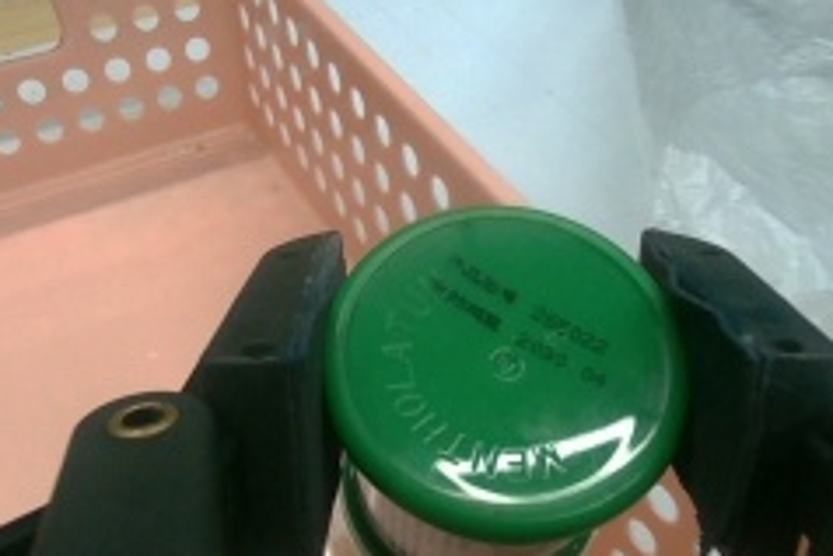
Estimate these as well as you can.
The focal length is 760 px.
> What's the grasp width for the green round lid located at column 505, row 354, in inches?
It's about 1.3 in across.
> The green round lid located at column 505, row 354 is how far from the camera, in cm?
The green round lid located at column 505, row 354 sits about 7.4 cm away.
